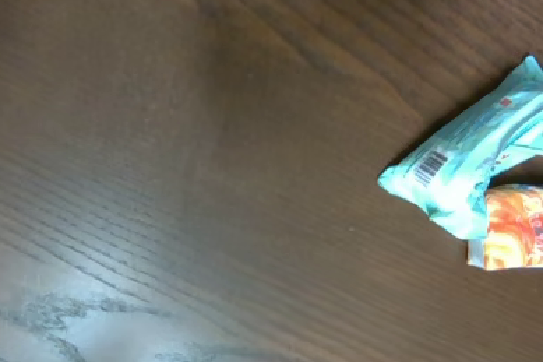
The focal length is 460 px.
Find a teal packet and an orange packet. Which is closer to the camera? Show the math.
Teal packet: at (521, 125), depth ~ 26.1 cm
Orange packet: at (540, 215), depth ~ 29.0 cm
Depths: 26.1 < 29.0
Closer to the camera: teal packet
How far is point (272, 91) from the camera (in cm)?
28.4
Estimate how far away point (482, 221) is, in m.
0.276
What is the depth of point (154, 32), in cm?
27.0
